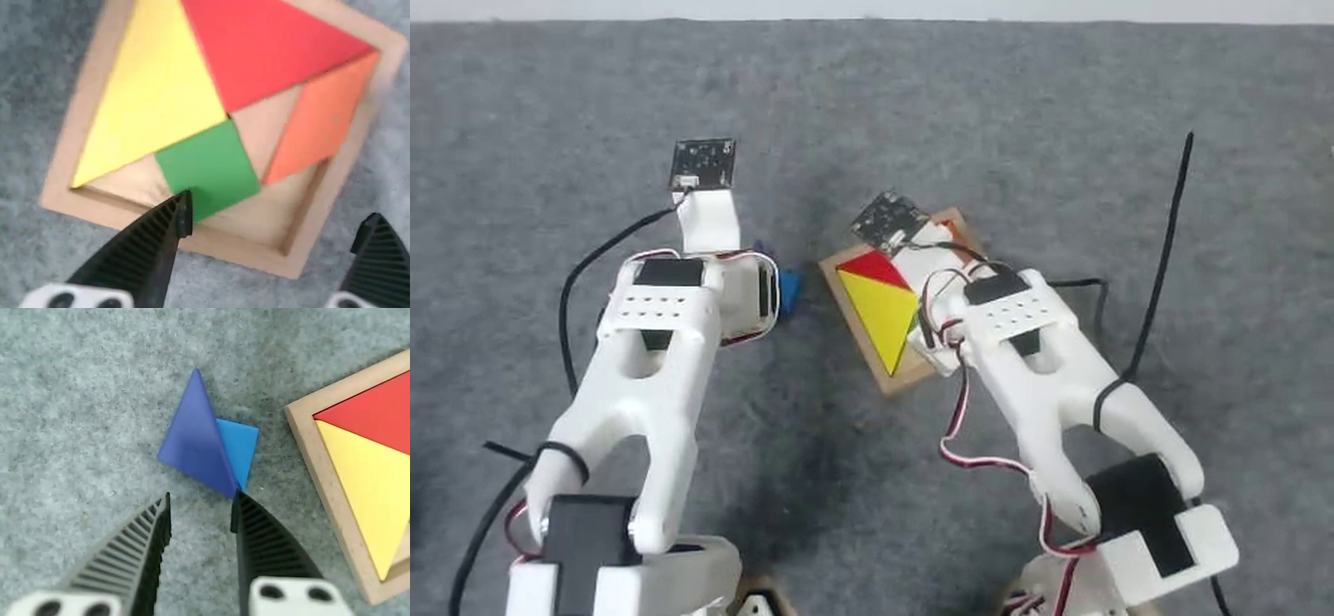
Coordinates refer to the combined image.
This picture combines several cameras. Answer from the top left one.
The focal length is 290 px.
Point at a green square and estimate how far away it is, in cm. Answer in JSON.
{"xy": [208, 169], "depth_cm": 13.6}
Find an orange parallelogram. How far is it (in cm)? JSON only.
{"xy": [320, 109], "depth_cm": 13.6}
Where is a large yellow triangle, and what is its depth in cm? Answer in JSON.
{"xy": [154, 96], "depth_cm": 12.8}
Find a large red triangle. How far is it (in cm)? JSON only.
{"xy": [269, 45], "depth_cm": 13.1}
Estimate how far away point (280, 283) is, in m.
0.158
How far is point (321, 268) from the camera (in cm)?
16.1
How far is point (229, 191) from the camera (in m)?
0.139
